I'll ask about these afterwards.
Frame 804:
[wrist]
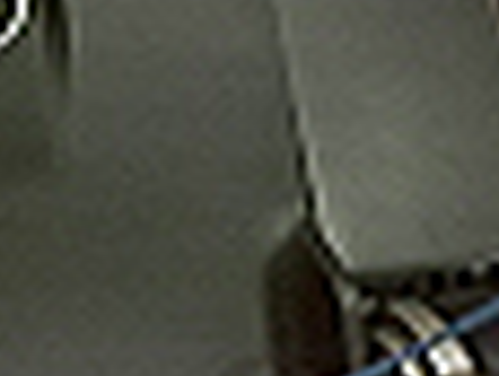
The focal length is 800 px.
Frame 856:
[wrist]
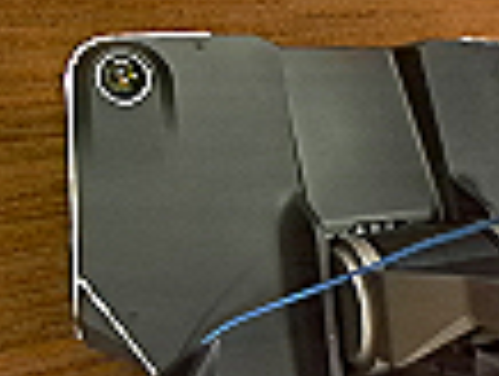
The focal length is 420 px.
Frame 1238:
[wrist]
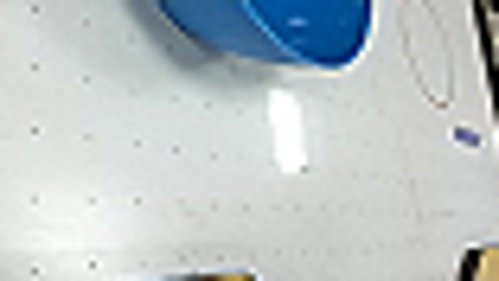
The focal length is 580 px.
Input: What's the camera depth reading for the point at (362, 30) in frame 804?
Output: 51.1 cm
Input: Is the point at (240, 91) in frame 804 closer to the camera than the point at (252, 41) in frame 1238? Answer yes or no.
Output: no
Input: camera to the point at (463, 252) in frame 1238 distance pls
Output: 54.8 cm
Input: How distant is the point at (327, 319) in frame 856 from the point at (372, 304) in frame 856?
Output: 5.1 cm
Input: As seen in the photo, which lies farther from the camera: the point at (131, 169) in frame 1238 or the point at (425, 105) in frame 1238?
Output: the point at (425, 105) in frame 1238
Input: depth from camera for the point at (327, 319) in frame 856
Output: 36.6 cm
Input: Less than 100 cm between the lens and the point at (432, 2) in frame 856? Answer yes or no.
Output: yes
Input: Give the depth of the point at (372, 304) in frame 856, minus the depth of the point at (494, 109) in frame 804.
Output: -19.1 cm
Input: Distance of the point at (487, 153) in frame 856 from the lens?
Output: 49.9 cm
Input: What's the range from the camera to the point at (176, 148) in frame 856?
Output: 42.5 cm
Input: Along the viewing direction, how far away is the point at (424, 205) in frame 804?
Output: 49.4 cm
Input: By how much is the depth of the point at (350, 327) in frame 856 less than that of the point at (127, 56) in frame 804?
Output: 9.3 cm
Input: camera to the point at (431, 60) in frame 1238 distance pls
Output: 59.7 cm
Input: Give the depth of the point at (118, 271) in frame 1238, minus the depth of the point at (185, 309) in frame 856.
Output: -14.7 cm
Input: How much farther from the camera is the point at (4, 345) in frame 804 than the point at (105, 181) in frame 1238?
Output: 15.0 cm
